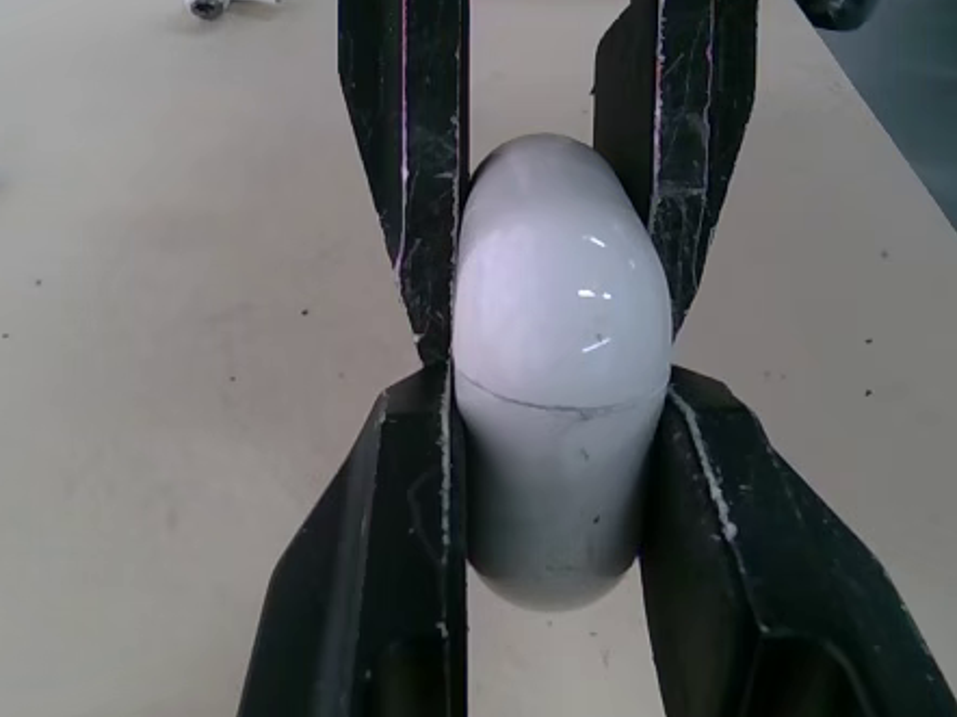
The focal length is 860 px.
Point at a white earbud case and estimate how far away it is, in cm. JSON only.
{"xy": [559, 334], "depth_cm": 7.1}
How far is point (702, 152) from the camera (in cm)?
9.7
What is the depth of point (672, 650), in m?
0.074
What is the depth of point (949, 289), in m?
0.193
